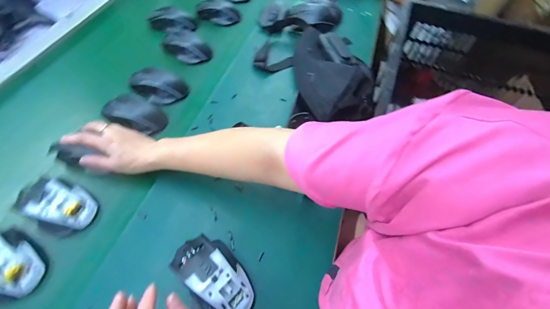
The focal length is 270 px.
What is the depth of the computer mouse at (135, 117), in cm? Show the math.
Edge pixels: (104, 104), (167, 125)
True size ~ 12.0 cm
Apparent size = sqrt((167 - 104)**2 + (125 - 104)**2) = 66 px
Distance = focal length * true size / apparent size = 270 * 12.0 / 66 = 49.1 cm
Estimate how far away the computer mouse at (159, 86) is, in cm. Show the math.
Edge pixels: (133, 72), (184, 98)
True size ~ 11.4 cm
Apparent size = sqrt((184 - 133)**2 + (98 - 72)**2) = 57 px
Distance = focal length * true size / apparent size = 270 * 11.4 / 57 = 54.0 cm
